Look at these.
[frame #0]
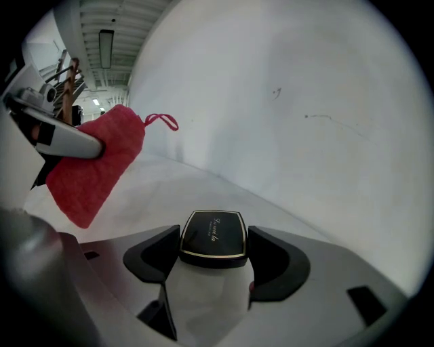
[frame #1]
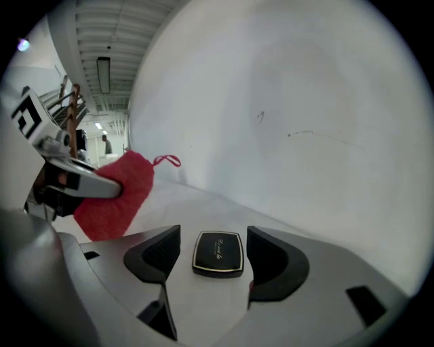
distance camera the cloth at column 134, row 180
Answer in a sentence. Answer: Relative to the camera, the cloth at column 134, row 180 sits at a depth of 4.9 in.
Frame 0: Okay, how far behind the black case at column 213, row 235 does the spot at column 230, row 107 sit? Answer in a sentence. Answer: Relative to the black case at column 213, row 235, the spot at column 230, row 107 is further back by 4.2 in.
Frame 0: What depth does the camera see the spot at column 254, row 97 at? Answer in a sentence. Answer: Looking through the camera, the spot at column 254, row 97 is about 6.6 in away.
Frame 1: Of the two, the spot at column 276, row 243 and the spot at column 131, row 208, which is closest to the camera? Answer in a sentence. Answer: Out of the spot at column 276, row 243 and the spot at column 131, row 208, closest to the camera is the spot at column 276, row 243.
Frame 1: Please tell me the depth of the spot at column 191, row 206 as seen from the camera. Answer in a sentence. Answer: The z-distance from the camera to the spot at column 191, row 206 is 10.4 in.
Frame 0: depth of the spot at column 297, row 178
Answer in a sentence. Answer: Relative to the camera, the spot at column 297, row 178 sits at a depth of 6.1 in.
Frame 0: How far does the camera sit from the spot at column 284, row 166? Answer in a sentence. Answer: The range from the camera to the spot at column 284, row 166 is 6.6 in.
